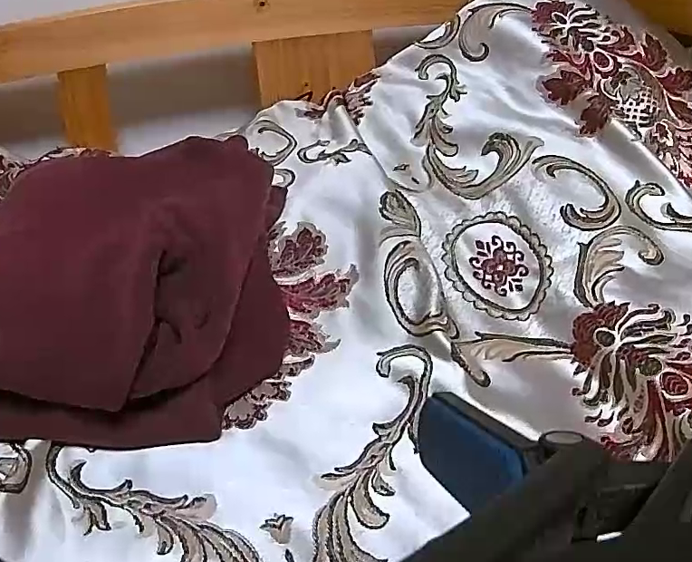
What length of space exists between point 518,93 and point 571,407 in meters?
0.263

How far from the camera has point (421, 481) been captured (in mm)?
299

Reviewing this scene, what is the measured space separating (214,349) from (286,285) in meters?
0.089

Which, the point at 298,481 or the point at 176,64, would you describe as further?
the point at 176,64

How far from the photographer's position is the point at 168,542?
10.87 inches

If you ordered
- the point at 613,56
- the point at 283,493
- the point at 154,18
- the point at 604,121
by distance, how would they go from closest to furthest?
1. the point at 283,493
2. the point at 604,121
3. the point at 613,56
4. the point at 154,18

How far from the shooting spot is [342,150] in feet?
1.666

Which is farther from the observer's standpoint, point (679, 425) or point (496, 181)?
point (496, 181)

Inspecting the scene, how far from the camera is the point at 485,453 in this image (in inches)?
4.27

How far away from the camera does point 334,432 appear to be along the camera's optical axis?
34.0 centimetres

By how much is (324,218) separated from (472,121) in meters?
0.142

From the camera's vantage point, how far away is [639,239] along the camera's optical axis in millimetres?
385

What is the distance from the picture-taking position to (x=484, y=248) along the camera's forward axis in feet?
1.411

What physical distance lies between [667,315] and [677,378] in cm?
4.7

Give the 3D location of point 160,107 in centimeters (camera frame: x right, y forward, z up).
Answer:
(-18.2, 63.7, 17.4)

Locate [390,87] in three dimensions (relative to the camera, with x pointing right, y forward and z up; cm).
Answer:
(4.2, 56.6, 16.6)

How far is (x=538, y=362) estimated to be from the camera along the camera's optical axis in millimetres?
357

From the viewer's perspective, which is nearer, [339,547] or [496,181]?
[339,547]

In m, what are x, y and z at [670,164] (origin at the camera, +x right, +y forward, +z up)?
(0.237, 0.439, 0.077)

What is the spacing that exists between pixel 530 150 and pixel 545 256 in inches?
3.53

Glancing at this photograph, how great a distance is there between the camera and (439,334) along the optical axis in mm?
376

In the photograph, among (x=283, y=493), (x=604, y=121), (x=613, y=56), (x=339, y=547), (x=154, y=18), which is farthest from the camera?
(x=154, y=18)

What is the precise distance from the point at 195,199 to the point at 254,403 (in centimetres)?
13.0
